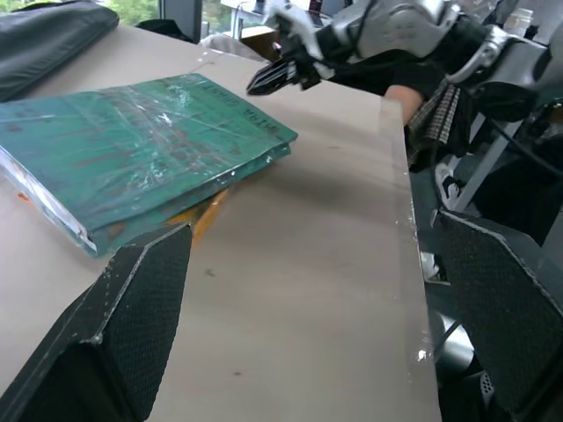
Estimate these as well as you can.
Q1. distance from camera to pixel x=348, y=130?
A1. 51.9 centimeters

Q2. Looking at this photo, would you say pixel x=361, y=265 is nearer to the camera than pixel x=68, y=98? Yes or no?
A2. yes

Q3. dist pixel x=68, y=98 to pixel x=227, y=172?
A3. 19.3 centimeters

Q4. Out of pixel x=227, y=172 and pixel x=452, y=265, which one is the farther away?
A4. pixel x=227, y=172

